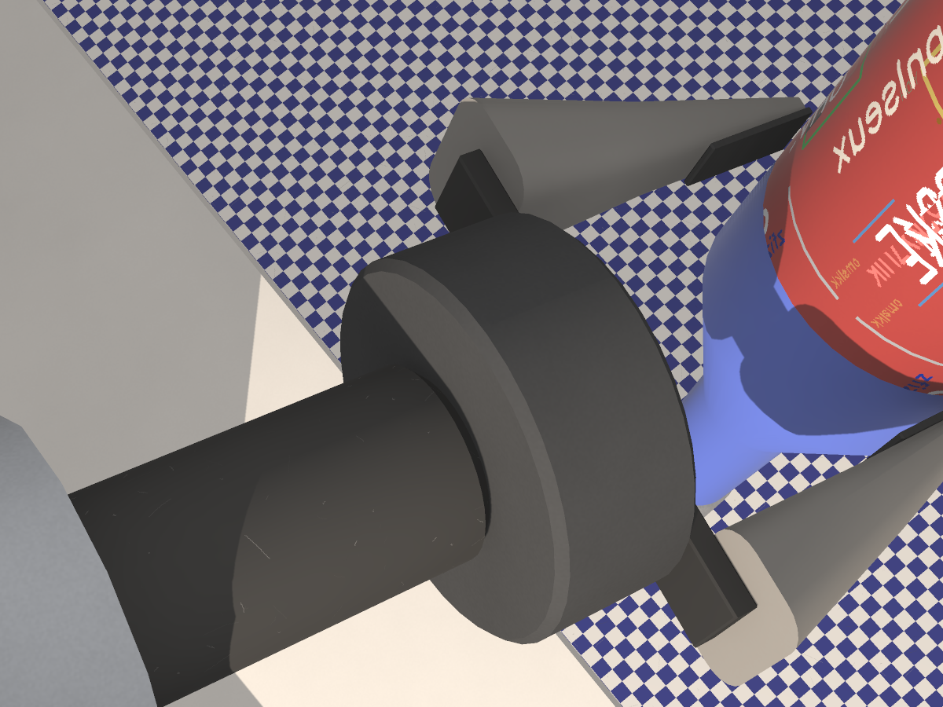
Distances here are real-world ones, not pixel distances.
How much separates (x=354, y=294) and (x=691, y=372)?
1.096 m

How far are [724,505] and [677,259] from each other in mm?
225

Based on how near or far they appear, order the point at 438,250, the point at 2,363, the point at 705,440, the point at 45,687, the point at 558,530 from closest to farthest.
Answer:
the point at 45,687
the point at 558,530
the point at 438,250
the point at 705,440
the point at 2,363

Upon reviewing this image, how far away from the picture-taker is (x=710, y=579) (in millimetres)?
321

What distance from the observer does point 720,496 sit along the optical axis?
0.489m

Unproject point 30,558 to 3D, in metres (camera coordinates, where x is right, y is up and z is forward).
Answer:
(-0.070, -0.032, 0.257)

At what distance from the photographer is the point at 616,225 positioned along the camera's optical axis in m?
1.462

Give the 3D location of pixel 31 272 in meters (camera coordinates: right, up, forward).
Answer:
(-0.173, 0.032, 0.644)

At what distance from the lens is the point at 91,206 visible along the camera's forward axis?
25.57 inches

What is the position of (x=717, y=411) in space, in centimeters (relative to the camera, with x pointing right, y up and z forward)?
(6.6, -1.6, 44.0)

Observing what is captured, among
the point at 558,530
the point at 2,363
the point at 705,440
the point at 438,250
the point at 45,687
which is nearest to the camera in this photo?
the point at 45,687

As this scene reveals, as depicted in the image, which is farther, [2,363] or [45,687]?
[2,363]

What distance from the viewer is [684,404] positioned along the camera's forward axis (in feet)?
1.548

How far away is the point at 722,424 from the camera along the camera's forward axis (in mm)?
445

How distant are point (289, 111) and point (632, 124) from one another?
1.209 metres

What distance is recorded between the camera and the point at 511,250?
313 mm

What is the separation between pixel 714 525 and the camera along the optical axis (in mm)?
1367

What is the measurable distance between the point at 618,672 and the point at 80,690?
44.02 inches

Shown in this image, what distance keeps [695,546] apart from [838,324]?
6.8 cm

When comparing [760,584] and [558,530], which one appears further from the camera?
[760,584]

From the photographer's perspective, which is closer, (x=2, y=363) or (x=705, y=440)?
(x=705, y=440)

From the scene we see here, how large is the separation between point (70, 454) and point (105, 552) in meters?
0.350

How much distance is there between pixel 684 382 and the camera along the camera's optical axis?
1.409 m
